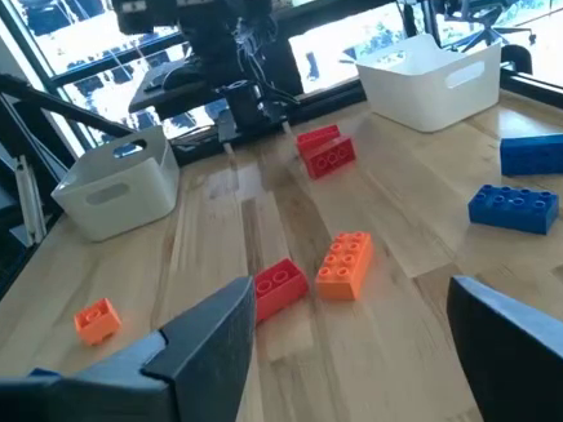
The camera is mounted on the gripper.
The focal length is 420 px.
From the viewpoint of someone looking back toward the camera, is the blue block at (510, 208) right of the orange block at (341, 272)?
no
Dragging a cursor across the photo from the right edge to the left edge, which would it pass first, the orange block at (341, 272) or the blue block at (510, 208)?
the blue block
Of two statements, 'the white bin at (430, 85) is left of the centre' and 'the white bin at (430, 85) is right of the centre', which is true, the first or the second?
the second
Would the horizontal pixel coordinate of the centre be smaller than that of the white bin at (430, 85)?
yes
